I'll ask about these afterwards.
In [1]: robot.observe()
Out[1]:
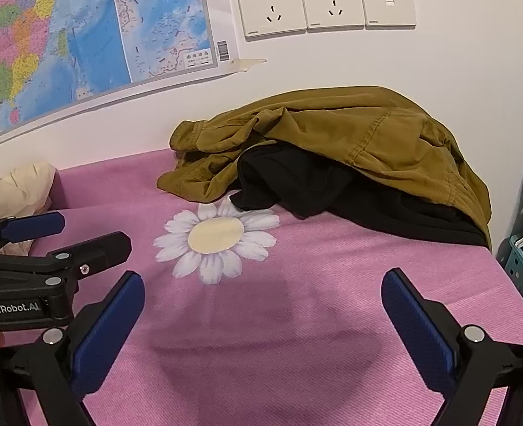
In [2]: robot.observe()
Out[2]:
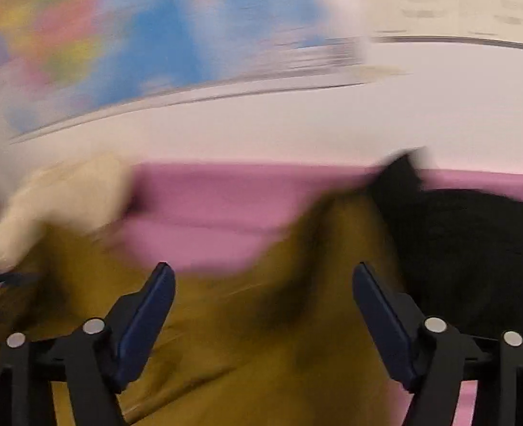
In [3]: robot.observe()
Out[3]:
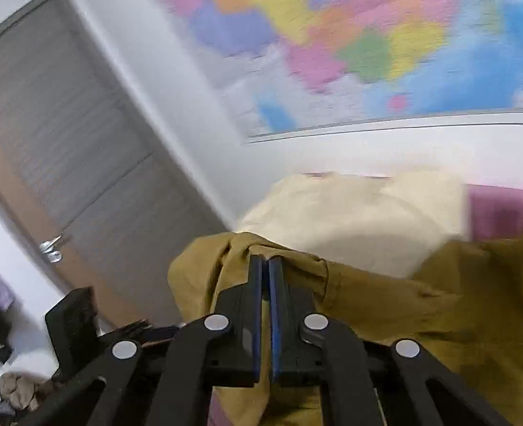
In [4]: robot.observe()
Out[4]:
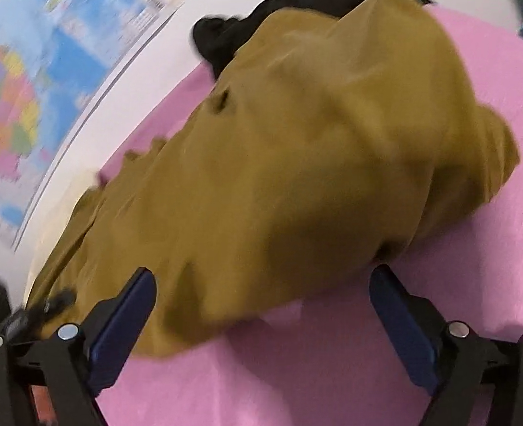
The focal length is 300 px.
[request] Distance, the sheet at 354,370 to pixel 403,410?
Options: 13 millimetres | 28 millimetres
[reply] 28 millimetres
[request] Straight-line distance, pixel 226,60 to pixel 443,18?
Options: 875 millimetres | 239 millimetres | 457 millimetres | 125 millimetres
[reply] 239 millimetres
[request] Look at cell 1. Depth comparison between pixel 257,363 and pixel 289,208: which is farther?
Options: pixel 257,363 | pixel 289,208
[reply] pixel 289,208
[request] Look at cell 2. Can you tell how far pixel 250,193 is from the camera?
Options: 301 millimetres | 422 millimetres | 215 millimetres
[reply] 422 millimetres
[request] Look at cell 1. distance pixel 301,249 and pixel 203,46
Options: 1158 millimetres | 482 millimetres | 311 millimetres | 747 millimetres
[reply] 311 millimetres
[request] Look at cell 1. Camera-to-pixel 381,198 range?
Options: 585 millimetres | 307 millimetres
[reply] 307 millimetres
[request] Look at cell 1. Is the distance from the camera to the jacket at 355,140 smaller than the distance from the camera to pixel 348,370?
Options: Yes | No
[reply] No
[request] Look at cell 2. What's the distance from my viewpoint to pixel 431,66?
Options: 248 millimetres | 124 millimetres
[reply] 248 millimetres
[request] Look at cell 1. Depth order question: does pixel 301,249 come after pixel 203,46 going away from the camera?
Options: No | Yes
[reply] No
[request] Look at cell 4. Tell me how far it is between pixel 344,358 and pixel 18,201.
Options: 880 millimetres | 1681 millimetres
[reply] 880 millimetres
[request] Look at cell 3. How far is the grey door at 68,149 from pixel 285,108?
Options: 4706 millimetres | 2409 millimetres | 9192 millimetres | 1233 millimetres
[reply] 1233 millimetres
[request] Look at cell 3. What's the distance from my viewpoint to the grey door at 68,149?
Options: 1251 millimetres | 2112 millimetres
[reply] 1251 millimetres
